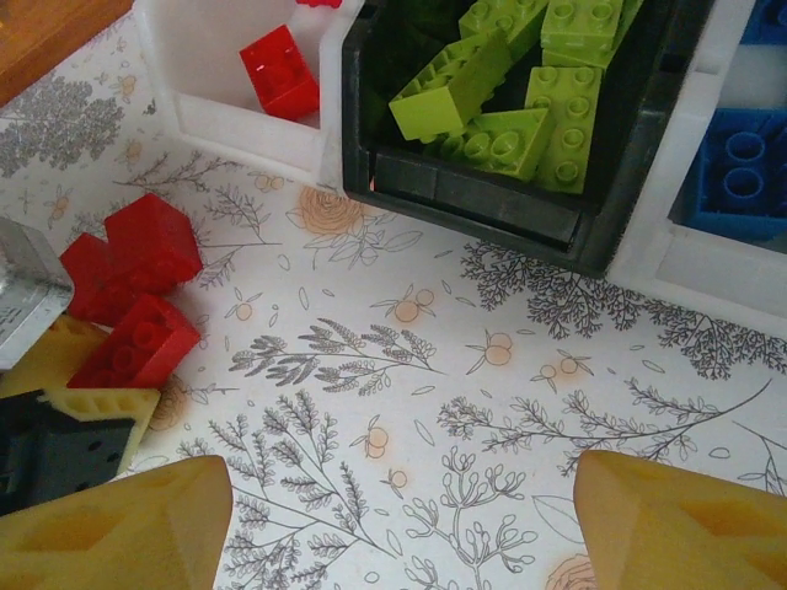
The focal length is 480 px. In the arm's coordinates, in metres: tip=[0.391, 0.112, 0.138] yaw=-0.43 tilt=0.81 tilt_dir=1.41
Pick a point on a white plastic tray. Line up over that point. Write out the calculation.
White plastic tray: at (192, 37)
Going straight down, the gripper lands at: (477, 469)
Offset right in the image ~ -0.127 m
Offset up in the image ~ 0.215 m
Image right, in the arm's axes = (cos(yaw), sin(yaw)) = (cos(-0.43), sin(-0.43)) = (0.909, -0.417)
Image up, in the arm's axes = (-sin(yaw), cos(yaw)) = (0.417, 0.909)
Move = offset right * image right + offset up * image up = -0.127 * (0.909, -0.417) + 0.215 * (0.417, 0.909) = (-0.026, 0.248) m
Goal = tip + move = (0.391, 0.112) + (-0.026, 0.248) = (0.365, 0.360) m
Distance to move = sqrt((-0.026)**2 + 0.248**2) = 0.249 m
Already lined up (within 0.02 m)? 0.249 >= 0.02, so no
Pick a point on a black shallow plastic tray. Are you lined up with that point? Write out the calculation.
Black shallow plastic tray: at (572, 232)
Going straight down, the gripper lands at: (477, 469)
Offset right in the image ~ 0.047 m
Offset up in the image ~ 0.084 m
Image right, in the arm's axes = (cos(yaw), sin(yaw)) = (cos(-0.43), sin(-0.43)) = (0.909, -0.417)
Image up, in the arm's axes = (-sin(yaw), cos(yaw)) = (0.417, 0.909)
Move = offset right * image right + offset up * image up = 0.047 * (0.909, -0.417) + 0.084 * (0.417, 0.909) = (0.078, 0.057) m
Goal = tip + move = (0.391, 0.112) + (0.078, 0.057) = (0.469, 0.169) m
Distance to move = sqrt(0.078**2 + 0.057**2) = 0.097 m
Lined up (within 0.02 m)? 0.097 >= 0.02, so no
